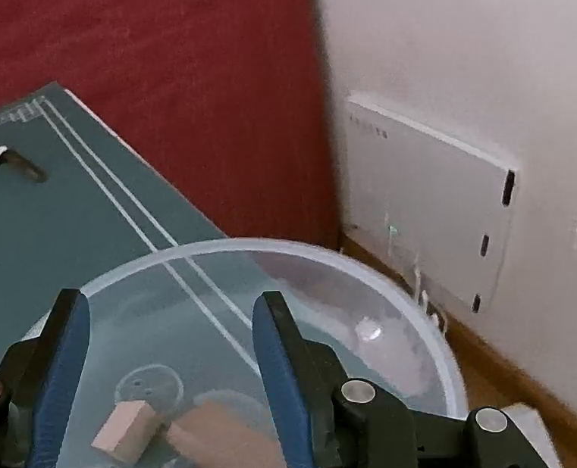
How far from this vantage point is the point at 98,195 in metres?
0.384

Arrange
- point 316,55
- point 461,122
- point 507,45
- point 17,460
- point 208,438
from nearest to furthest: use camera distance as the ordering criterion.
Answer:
1. point 17,460
2. point 208,438
3. point 507,45
4. point 461,122
5. point 316,55

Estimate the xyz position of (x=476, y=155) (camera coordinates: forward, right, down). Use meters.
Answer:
(0.737, 0.320, -0.119)

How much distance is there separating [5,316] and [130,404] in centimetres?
14.5

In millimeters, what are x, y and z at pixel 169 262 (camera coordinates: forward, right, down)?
(272, -70, 17)

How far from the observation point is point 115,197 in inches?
14.89

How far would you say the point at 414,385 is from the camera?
220mm

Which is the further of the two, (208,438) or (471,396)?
(471,396)

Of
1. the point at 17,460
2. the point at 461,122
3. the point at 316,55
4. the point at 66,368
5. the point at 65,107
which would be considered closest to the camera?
the point at 17,460

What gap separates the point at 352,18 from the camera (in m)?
0.814

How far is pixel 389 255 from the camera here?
108.1cm

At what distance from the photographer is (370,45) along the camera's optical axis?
817 millimetres

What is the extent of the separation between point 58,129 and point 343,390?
51.1 centimetres

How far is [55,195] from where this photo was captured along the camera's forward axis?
389mm

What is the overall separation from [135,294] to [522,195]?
65.8 centimetres

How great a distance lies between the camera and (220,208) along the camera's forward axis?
0.920 meters

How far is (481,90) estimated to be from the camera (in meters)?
0.676

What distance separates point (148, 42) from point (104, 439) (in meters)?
0.638

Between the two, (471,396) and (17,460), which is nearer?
(17,460)

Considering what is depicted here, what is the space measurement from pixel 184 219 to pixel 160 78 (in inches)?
17.90

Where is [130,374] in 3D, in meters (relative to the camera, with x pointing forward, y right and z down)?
(0.247, -0.085, 0.081)

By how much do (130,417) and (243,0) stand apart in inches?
28.97

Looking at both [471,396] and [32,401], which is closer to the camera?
[32,401]
